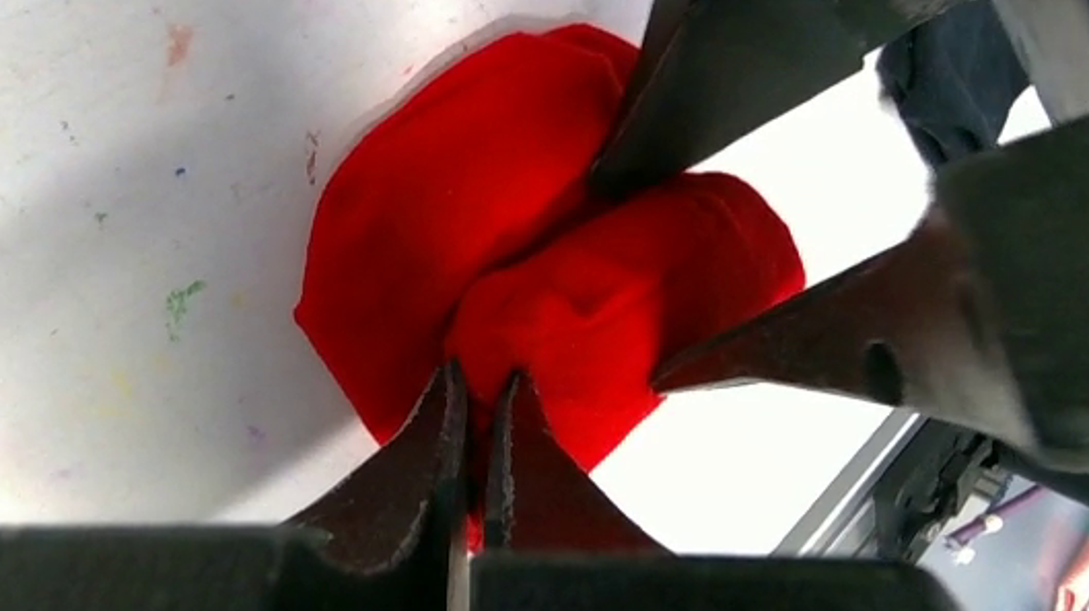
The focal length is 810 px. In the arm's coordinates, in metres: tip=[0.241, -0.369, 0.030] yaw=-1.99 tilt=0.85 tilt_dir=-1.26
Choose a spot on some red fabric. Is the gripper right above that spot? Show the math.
Red fabric: at (460, 243)
Spot straight below the gripper: (430, 349)
Offset right in the image ≈ -0.004 m
Offset up in the image ≈ 0.027 m
Image right, in the arm's axes = (cos(yaw), sin(yaw)) = (cos(-1.99), sin(-1.99)) = (-0.407, -0.913)
Image up, in the arm's axes = (-sin(yaw), cos(yaw)) = (0.913, -0.407)
Move = offset right · image right + offset up · image up = -0.004 · (-0.407, -0.913) + 0.027 · (0.913, -0.407) = (0.026, -0.007) m
Goal = tip + move = (0.241, -0.369) + (0.026, -0.007) = (0.267, -0.376) m
Distance to move = √(0.026² + (-0.007)²) = 0.027 m
Lined up (within 0.02 m)? 0.027 ≥ 0.02, so no
